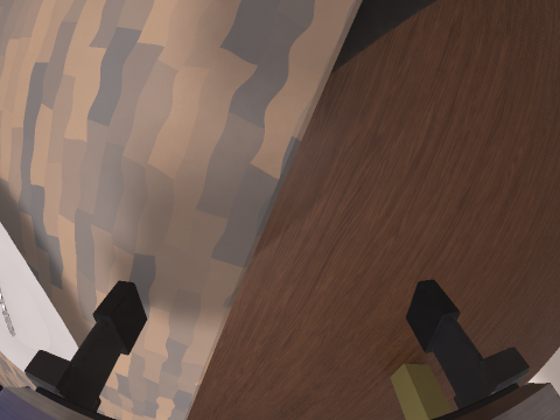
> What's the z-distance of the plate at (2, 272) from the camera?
0.091 m
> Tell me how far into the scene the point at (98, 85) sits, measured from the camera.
0.068 m
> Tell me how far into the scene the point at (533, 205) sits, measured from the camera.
0.931 m
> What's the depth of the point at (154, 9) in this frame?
0.061 m
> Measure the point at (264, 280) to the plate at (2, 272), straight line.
0.963 m
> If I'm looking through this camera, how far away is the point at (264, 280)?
1.017 m
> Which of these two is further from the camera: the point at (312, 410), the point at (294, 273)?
the point at (312, 410)
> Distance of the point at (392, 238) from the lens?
0.964 m
